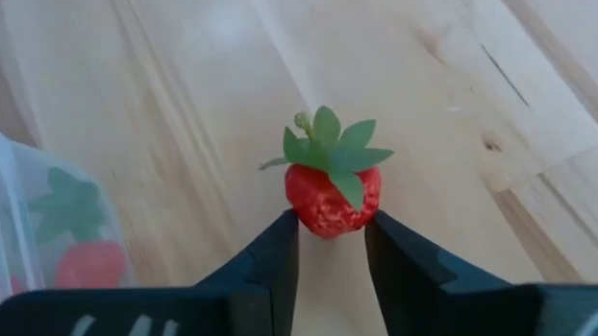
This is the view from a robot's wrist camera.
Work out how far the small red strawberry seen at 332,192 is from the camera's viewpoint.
about 0.096 m
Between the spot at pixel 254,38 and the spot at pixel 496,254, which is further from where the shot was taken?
the spot at pixel 254,38
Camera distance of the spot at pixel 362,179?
about 0.102 m
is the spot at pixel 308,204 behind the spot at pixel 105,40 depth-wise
nope
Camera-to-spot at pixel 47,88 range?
about 0.172 m
